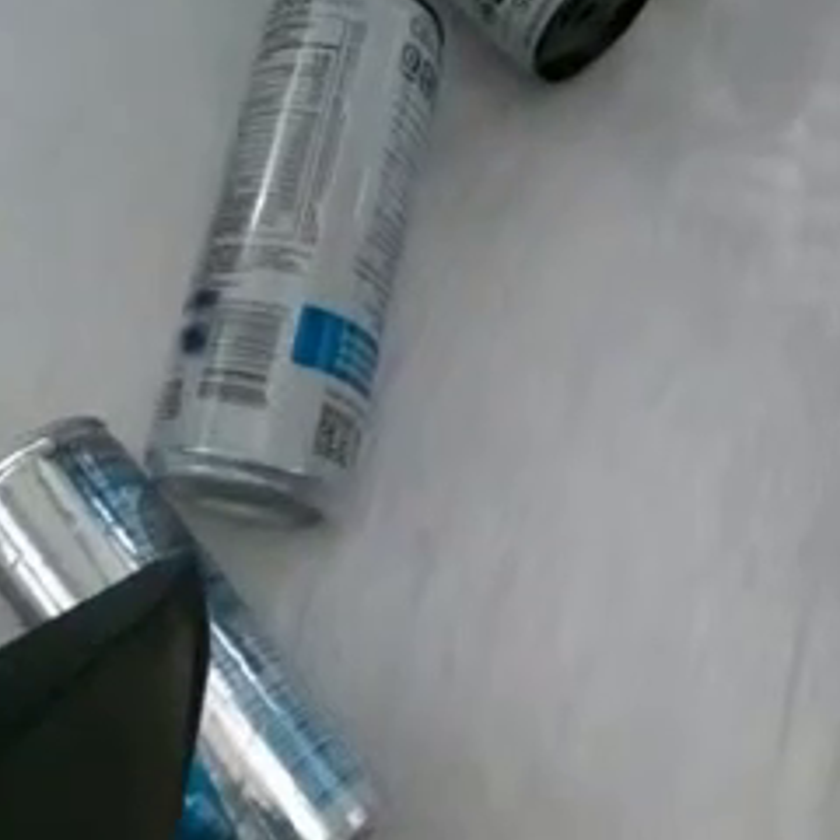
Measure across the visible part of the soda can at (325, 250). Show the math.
Actual span ~ 5.1 cm
Edge pixels: (216, 219), (395, 270)
Apparent span = sqrt((395 - 216)**2 + (270 - 219)**2) = 186 px
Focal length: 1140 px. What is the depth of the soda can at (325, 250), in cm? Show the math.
Distance = focal length * actual span / apparent span = 1140 * 5.1 / 186 = 31.3 cm
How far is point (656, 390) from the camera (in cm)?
35.6
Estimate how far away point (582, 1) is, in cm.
34.5
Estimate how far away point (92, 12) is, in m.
0.391
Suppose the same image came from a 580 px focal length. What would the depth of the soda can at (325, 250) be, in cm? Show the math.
Distance = focal length * actual span / apparent span = 580 * 5.1 / 186 = 15.9 cm
